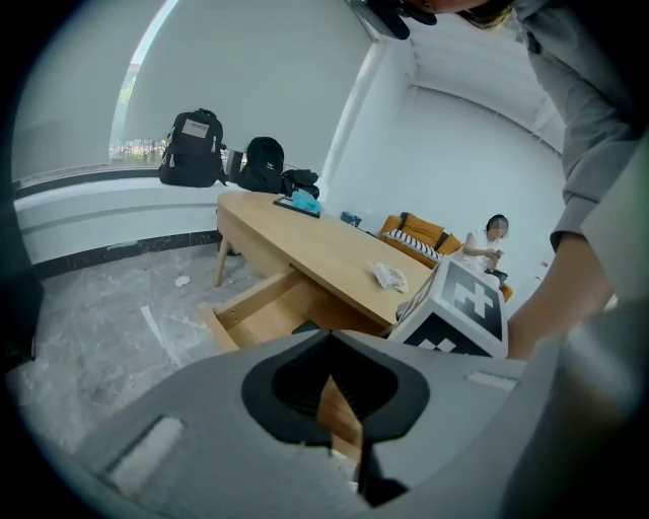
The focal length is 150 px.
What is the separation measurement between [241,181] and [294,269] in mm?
1007

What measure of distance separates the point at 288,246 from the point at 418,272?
455 mm

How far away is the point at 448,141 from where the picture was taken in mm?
1570

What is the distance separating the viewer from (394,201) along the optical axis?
7.325 ft

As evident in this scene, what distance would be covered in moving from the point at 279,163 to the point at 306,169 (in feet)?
0.88

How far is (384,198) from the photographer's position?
90.87 inches

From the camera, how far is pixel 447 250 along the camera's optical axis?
174.3cm

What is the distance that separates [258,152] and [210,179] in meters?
0.41

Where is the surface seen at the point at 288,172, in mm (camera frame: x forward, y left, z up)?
(1191, 331, 708)

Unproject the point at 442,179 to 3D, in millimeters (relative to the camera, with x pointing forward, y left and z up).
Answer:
(1780, -1656, 1102)

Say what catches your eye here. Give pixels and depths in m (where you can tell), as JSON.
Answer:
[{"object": "person", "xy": [492, 238]}, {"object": "drawer", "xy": [259, 314], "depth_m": 0.287}]

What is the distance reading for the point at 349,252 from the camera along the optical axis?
426 mm

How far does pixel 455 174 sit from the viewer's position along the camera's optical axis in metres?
1.66

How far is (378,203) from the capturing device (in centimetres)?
238.1

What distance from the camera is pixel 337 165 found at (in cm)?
154.1

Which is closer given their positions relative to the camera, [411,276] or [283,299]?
[283,299]

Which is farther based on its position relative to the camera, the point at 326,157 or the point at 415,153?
the point at 415,153

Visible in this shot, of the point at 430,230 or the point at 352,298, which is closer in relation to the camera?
the point at 352,298
